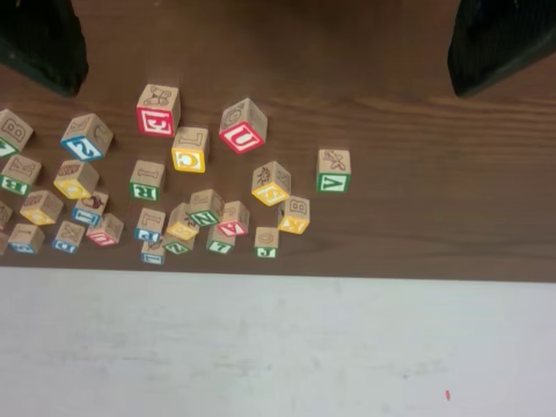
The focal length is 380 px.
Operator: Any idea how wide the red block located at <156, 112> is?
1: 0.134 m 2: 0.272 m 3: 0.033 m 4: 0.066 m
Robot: 3: 0.033 m
